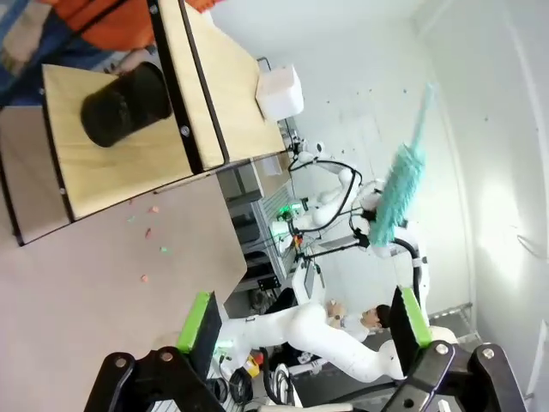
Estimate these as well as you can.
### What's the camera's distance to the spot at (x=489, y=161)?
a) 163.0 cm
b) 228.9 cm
b)

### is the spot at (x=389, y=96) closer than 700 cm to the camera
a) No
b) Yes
b)

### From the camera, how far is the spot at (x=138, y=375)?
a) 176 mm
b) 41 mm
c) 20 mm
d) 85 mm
d)

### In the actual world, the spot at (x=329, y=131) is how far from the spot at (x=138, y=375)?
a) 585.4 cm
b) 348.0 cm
b)

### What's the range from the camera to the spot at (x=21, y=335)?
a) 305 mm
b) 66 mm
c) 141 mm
a)

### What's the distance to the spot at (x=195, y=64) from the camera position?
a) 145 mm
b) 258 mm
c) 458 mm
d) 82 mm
b)

